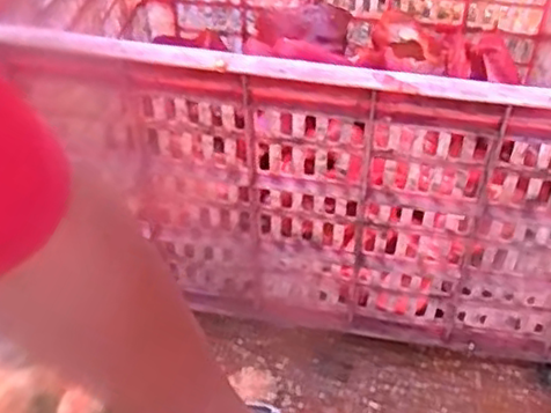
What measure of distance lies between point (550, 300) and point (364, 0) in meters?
0.38

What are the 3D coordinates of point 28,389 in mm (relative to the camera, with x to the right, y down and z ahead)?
(-196, 143, 624)

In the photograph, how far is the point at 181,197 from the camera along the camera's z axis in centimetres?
58.3

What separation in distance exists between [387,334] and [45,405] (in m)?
0.28

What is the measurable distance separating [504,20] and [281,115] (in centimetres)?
41.8

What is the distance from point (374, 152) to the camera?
0.50m

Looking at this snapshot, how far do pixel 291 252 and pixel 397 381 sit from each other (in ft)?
0.50

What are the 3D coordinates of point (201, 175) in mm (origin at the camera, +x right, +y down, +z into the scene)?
(-54, -24, 558)

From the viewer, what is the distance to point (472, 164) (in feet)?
1.63

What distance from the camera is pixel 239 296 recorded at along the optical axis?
2.208 feet

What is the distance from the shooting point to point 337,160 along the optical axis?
520mm

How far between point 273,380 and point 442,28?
16.23 inches

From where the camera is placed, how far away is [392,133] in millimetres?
486

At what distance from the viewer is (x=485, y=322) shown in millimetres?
638

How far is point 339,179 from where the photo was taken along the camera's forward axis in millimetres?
534

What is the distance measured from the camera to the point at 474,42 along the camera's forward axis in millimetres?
781

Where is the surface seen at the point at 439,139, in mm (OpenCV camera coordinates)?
(108, -45, 487)
